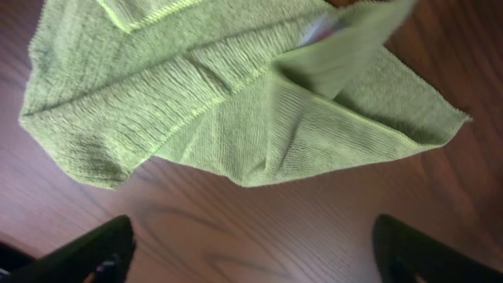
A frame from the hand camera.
For alignment with the cloth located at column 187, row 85, is a rightward move of the end effector required? Return a boolean.
=> False
